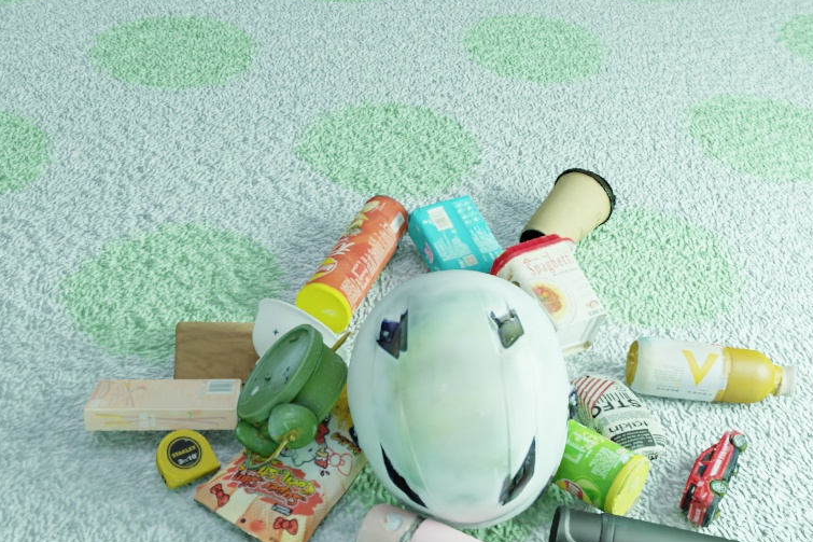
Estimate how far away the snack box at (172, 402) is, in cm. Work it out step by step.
Edges: (85, 405), (237, 405)
True size across the view ≈ 16.3 cm
Apparent size = 237 - 85 = 152 px
Focal length ≈ 990 px
Distance = focal length · true size / apparent size = 990 · 16.3 / 152 = 106.2 cm
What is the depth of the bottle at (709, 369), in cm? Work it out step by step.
Edges: (626, 363), (793, 382)
True size across the view ≈ 19.5 cm
Apparent size = √((793 - 626)² + (382 - 363)²) = 168 px
Distance = focal length · true size / apparent size = 990 · 19.5 / 168 = 114.9 cm
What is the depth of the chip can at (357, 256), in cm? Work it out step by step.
Edges: (396, 200), (316, 319)
True size across the view ≈ 18.1 cm
Apparent size = √((396 - 316)² + (319 - 200)²) = 143 px
Distance = focal length · true size / apparent size = 990 · 18.1 / 143 = 125.3 cm
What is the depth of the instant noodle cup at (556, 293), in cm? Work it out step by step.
Edges: (507, 248), (592, 342)
True size across the view ≈ 15.3 cm
Apparent size = √((592 - 507)² + (342 - 248)²) = 127 px
Distance = focal length · true size / apparent size = 990 · 15.3 / 127 = 119.3 cm
